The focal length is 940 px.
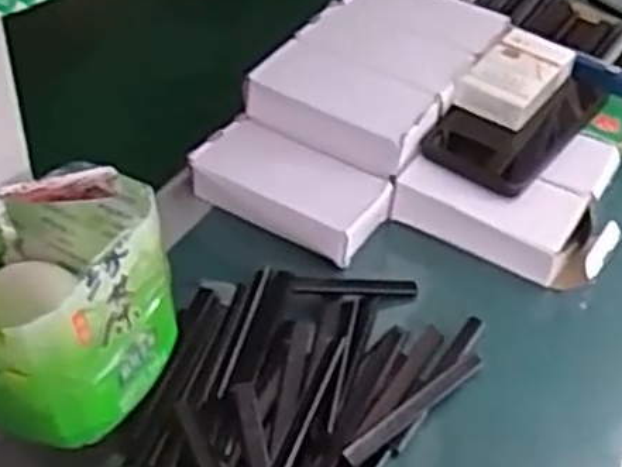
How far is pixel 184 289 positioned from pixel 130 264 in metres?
0.149

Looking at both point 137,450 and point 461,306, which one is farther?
point 461,306

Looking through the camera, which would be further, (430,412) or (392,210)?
(392,210)

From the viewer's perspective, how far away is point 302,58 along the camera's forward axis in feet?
2.283

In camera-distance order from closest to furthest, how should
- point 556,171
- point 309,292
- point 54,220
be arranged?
1. point 54,220
2. point 309,292
3. point 556,171

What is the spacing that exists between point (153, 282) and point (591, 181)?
341 millimetres

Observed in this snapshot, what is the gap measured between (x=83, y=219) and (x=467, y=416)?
244 mm

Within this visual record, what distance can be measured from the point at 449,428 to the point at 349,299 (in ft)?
0.358

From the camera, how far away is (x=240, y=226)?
654mm

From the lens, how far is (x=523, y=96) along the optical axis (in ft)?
2.212

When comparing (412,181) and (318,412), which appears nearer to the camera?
(318,412)

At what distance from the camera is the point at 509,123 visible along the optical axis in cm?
66.9

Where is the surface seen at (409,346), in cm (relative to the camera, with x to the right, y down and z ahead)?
(6.1, 6.9, 57.6)

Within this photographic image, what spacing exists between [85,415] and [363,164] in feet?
0.924

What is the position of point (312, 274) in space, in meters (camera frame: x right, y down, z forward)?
(0.001, 0.027, 0.614)

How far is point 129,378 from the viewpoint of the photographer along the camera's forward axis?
47.1 cm

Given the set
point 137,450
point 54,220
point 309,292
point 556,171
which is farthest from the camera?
point 556,171

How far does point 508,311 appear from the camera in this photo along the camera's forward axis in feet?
1.985

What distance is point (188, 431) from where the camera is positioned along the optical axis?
50.7cm

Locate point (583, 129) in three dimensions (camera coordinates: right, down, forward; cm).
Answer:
(20.3, -7.8, 69.4)

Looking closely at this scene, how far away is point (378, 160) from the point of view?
645 mm

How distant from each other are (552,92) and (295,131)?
0.199m

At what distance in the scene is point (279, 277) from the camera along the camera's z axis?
23.80 inches
